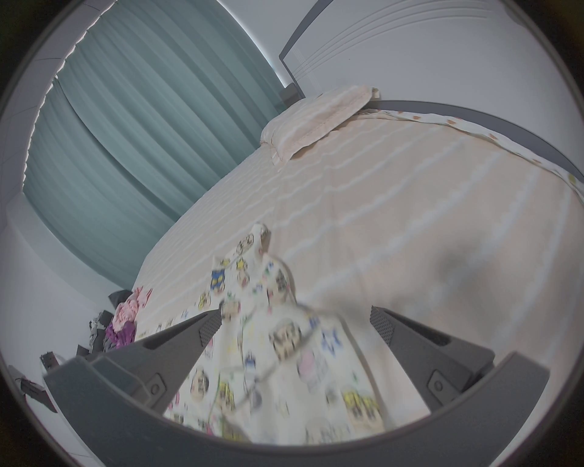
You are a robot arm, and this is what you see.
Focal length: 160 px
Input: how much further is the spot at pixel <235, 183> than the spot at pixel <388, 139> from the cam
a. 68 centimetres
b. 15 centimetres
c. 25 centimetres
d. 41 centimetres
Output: d. 41 centimetres
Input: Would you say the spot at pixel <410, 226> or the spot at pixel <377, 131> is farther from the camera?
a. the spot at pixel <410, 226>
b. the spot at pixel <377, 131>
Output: b. the spot at pixel <377, 131>
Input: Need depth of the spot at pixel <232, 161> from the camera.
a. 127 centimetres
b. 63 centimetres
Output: a. 127 centimetres
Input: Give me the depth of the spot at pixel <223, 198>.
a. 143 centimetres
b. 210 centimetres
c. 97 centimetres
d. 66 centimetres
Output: d. 66 centimetres
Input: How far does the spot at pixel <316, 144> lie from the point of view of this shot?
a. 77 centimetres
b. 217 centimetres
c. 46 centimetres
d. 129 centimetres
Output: c. 46 centimetres
